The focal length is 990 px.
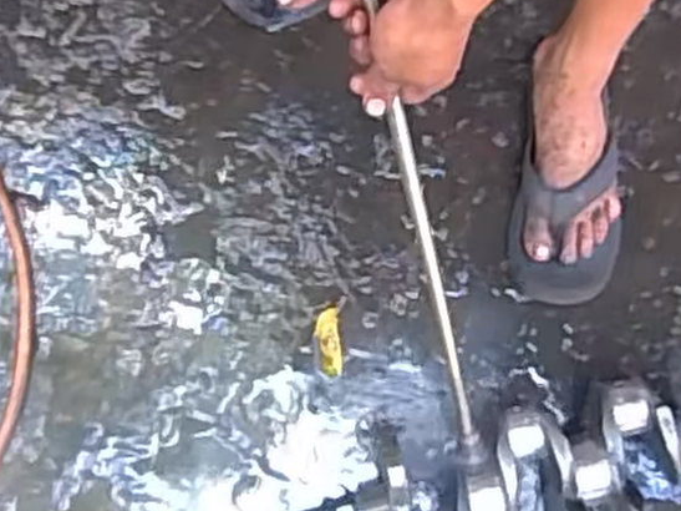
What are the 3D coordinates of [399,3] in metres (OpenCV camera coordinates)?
(0.034, -0.147, 0.575)

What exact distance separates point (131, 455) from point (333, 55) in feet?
1.555

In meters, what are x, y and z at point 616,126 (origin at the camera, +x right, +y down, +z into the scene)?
(0.302, -0.141, 1.074)

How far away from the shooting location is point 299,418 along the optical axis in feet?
3.386

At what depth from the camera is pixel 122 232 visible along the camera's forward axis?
105.1 centimetres

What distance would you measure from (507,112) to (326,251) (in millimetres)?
250

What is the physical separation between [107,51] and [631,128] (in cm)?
58.0

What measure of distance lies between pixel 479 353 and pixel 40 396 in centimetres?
45.6

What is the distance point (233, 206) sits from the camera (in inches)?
41.68

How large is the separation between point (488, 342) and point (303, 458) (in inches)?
8.96

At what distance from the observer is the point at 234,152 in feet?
3.499

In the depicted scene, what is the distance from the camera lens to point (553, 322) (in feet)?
3.407

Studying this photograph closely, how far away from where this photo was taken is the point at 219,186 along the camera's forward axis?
1.060 m

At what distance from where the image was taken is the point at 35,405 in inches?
40.39

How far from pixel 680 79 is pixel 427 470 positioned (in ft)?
1.677

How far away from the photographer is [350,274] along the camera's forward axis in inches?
41.23

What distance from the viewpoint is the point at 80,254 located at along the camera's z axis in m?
1.050

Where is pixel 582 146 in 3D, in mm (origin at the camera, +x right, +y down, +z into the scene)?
(244, -110, 995)
